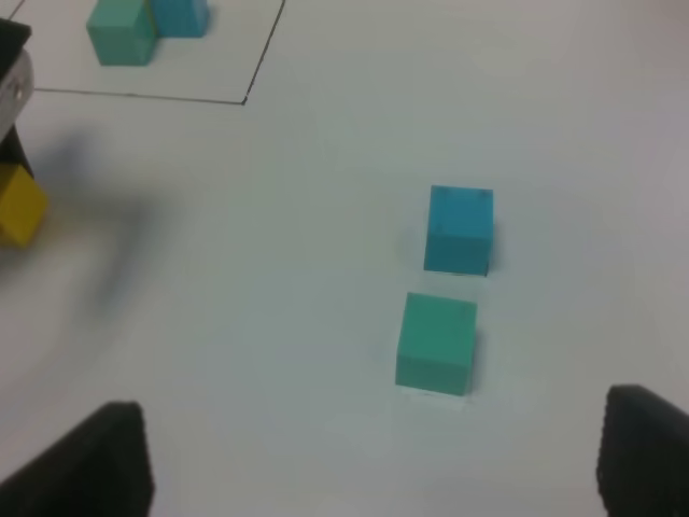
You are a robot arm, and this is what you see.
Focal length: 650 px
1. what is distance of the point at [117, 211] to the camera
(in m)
0.471 m
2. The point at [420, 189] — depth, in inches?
18.9 in
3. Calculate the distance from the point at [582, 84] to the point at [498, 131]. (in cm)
9.6 cm
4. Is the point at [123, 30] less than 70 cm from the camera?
Yes
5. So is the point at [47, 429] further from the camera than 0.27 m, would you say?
Yes
